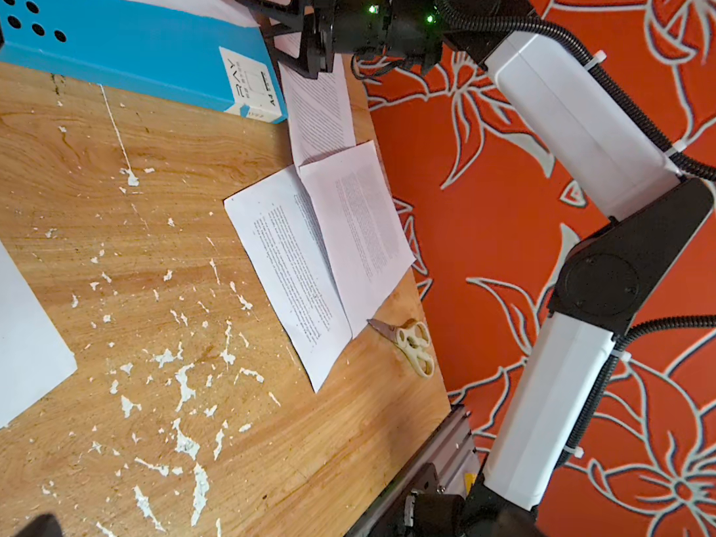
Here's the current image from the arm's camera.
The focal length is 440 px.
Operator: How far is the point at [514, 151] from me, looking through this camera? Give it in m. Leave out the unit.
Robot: 0.804
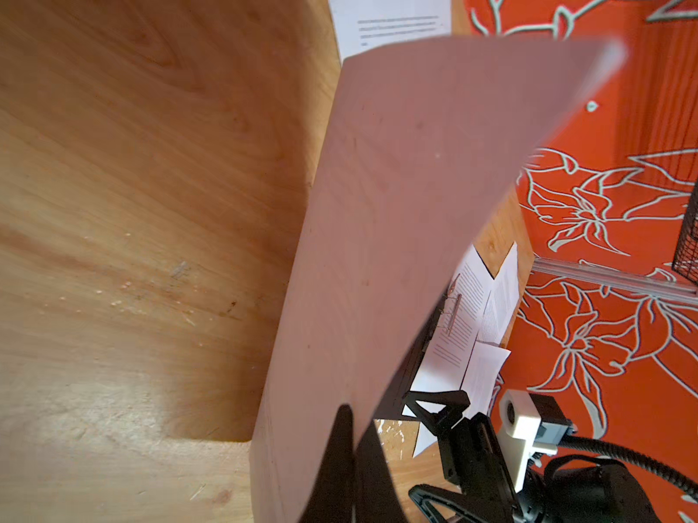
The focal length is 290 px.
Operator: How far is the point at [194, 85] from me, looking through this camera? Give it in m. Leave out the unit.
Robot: 0.187
